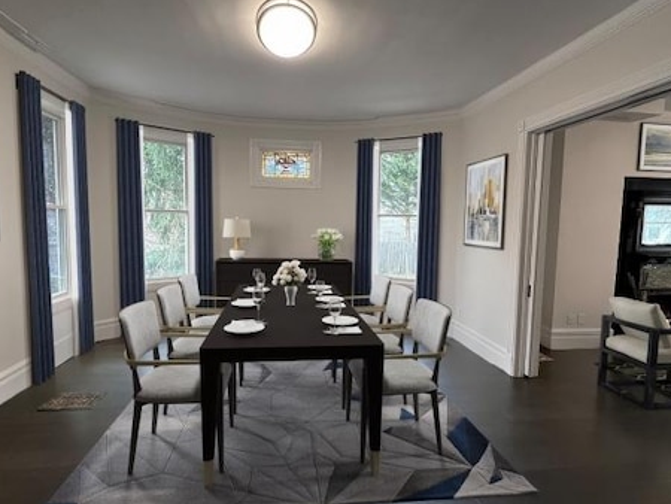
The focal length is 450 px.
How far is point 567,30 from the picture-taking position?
304cm

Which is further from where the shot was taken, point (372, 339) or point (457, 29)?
point (457, 29)

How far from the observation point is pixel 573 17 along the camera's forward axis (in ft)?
9.34

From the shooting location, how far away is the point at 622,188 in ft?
16.4

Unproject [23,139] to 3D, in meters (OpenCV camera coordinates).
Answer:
(-2.42, -0.87, 3.52)

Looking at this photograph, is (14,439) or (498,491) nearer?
(498,491)

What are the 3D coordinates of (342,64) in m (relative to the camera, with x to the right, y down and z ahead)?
(0.06, -1.54, 3.75)

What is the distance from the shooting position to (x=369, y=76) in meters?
4.04

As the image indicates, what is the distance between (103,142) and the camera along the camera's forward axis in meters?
4.85

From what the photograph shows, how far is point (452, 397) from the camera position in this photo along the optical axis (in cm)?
358

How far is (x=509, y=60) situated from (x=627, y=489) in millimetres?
3058

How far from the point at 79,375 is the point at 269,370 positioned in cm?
163

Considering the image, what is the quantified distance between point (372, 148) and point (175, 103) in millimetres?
2405

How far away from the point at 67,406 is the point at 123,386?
0.45 meters

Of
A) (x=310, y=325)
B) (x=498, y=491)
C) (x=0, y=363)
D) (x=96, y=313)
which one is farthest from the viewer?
(x=96, y=313)

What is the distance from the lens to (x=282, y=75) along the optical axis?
4.03 m

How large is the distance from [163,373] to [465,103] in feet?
13.6

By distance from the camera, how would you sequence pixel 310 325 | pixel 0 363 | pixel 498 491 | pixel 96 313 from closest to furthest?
pixel 498 491, pixel 310 325, pixel 0 363, pixel 96 313

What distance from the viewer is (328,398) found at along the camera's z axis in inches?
137

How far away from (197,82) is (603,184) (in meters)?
4.37

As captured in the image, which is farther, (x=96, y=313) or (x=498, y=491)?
(x=96, y=313)

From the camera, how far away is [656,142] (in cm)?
502

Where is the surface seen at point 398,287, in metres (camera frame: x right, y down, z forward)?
(0.54, 0.30, 3.83)
